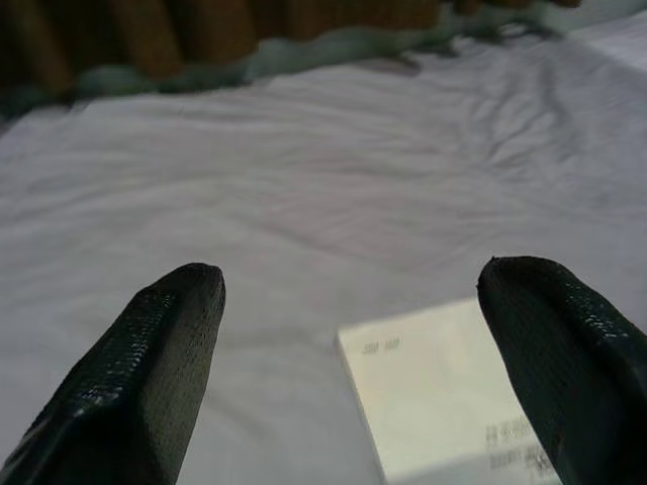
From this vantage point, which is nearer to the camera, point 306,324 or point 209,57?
point 306,324

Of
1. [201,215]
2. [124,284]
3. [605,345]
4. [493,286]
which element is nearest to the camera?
[605,345]

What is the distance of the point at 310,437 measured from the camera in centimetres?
34.5

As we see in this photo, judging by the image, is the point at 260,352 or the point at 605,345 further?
the point at 260,352

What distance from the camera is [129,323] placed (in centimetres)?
6.8

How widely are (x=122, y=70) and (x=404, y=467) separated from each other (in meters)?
0.860

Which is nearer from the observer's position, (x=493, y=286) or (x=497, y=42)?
(x=493, y=286)

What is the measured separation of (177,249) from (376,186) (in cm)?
28.9

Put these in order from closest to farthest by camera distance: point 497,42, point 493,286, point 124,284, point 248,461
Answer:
point 493,286 → point 248,461 → point 124,284 → point 497,42

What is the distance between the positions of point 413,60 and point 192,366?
3.200 ft

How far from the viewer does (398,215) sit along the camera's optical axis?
1.816 ft

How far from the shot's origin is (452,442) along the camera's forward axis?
1.102 feet

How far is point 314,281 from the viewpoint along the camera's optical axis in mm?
474

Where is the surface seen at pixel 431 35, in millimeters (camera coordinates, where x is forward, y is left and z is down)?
(961, -244, -482)

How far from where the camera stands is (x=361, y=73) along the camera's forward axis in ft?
2.919

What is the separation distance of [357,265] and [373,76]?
55.1 cm

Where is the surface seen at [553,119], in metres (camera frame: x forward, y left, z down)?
(0.724, -0.400, -0.215)

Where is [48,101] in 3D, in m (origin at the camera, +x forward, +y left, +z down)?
(0.793, 0.540, -0.271)

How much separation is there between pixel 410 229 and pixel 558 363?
0.468 m

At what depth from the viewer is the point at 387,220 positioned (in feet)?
1.795

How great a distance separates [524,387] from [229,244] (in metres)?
0.468

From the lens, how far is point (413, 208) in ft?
1.848

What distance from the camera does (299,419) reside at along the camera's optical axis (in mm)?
356
